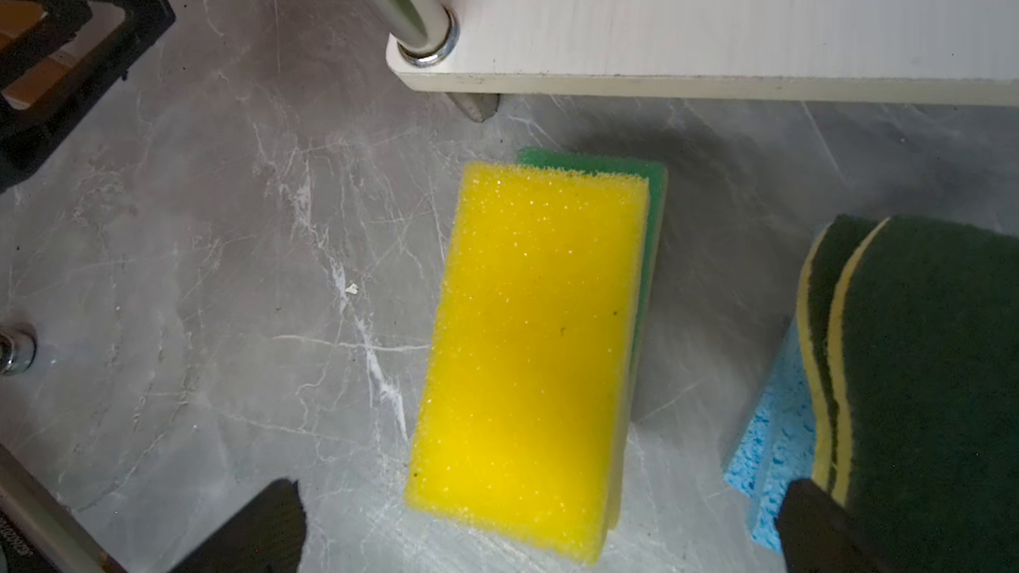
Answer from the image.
[request] Do you know how wide the yellow sponge is, in inches? No need to be exact.
[reply] Width-wise, the yellow sponge comes in at 3 inches.
[request] Where along the depth axis is the yellow sponge, counting from the camera, in inches? No need to be exact.
[reply] From the viewpoint of this photo, the yellow sponge is 6 inches away.
